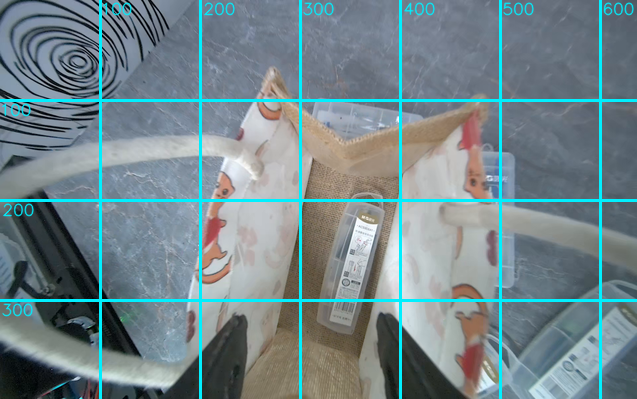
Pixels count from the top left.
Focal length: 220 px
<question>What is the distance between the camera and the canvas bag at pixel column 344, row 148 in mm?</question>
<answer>129 mm.</answer>
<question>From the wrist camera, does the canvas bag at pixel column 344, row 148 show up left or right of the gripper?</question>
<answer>Right.</answer>
